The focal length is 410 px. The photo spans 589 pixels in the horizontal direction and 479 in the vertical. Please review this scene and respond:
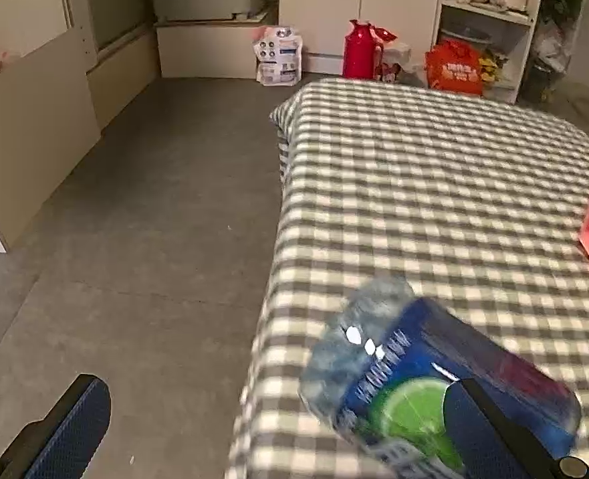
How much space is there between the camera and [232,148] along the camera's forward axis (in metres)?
1.33

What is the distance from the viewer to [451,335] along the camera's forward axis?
5.72 inches

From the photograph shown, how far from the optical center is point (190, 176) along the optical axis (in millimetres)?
1208

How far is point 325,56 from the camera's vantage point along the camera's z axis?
1779 millimetres

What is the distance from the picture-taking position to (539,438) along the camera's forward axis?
0.11 metres

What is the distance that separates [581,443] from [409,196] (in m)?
0.22

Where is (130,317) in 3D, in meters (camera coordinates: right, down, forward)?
(-0.353, 0.166, 0.827)

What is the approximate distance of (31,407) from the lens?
0.65 meters

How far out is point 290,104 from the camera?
0.50 metres

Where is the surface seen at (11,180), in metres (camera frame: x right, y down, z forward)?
(-0.777, -0.174, 0.935)

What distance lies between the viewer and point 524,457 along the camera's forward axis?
68 millimetres

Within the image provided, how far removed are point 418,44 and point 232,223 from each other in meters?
1.27

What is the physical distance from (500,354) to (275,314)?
130 millimetres

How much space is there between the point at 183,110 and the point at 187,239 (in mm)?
763

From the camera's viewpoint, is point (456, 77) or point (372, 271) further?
point (456, 77)

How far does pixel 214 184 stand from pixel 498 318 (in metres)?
1.03

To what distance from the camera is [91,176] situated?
120.6cm

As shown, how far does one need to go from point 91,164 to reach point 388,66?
1.19 meters

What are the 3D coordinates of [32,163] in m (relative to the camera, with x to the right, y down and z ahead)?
(-0.765, -0.235, 1.019)

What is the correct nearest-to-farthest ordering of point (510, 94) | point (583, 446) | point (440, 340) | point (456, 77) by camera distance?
point (440, 340)
point (583, 446)
point (456, 77)
point (510, 94)

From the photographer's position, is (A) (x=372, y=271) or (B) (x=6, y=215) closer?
(A) (x=372, y=271)

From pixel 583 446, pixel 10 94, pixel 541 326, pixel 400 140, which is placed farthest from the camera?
pixel 10 94

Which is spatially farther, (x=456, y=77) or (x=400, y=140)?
(x=456, y=77)
